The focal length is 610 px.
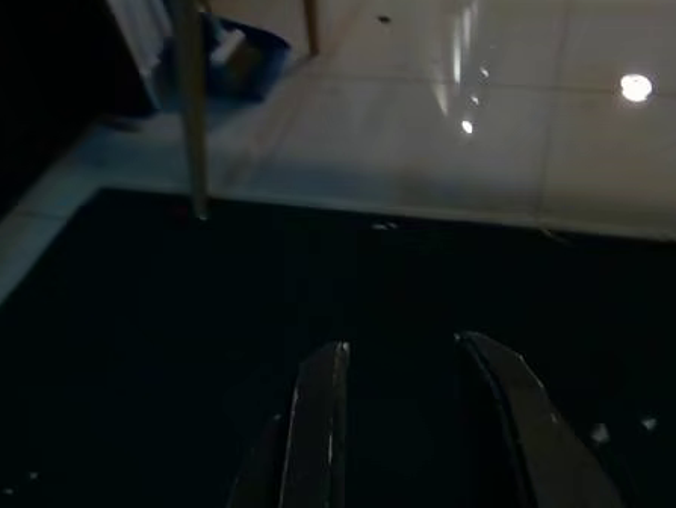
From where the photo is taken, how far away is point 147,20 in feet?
4.627

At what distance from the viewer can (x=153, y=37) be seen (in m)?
1.437

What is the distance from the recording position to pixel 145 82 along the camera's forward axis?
1.425 meters

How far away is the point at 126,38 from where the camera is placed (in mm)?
1355

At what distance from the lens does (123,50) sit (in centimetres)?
136.4

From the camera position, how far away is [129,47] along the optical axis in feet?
4.485

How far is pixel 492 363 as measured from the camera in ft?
0.300
